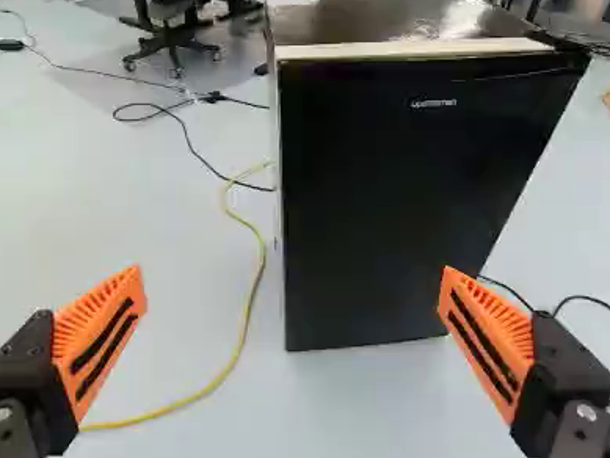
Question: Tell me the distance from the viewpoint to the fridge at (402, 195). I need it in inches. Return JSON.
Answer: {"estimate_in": 27.2}

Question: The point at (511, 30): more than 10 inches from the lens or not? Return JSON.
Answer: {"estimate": true}

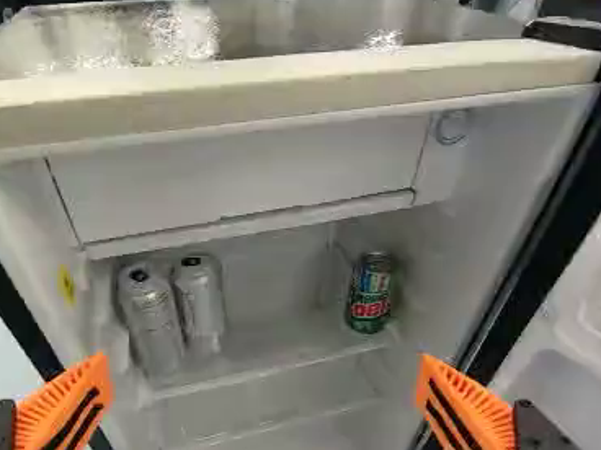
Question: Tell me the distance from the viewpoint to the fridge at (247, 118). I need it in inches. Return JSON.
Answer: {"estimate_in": 9.2}

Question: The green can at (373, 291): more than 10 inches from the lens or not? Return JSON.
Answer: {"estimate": true}

